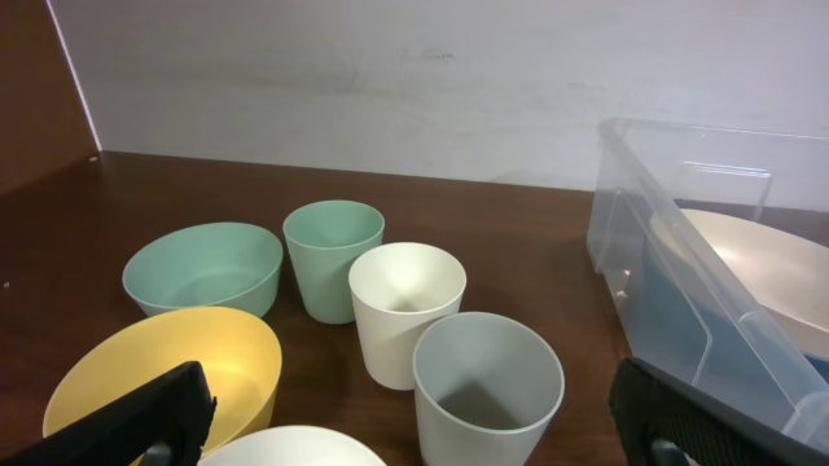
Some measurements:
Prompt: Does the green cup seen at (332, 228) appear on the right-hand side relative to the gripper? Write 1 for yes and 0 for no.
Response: 0

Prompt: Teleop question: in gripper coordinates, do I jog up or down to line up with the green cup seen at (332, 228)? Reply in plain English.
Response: For pointing at the green cup seen at (332, 228), the required vertical shift in the end effector's frame is down.

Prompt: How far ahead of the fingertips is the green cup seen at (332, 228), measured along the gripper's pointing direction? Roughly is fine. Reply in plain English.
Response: Only counting the approach direction, the green cup seen at (332, 228) is forward of the fingertip plane by 10 in.

